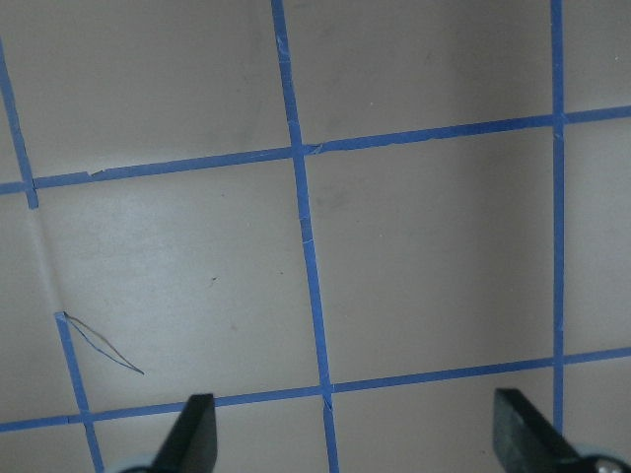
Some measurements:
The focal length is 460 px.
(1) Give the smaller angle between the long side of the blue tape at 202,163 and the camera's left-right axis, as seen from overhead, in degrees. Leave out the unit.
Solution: 7
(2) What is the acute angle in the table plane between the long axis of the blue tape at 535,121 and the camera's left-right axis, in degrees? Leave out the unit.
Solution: 7
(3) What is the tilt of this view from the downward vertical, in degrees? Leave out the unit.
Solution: 12
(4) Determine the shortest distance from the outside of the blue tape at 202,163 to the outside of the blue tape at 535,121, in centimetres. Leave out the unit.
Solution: 1.3
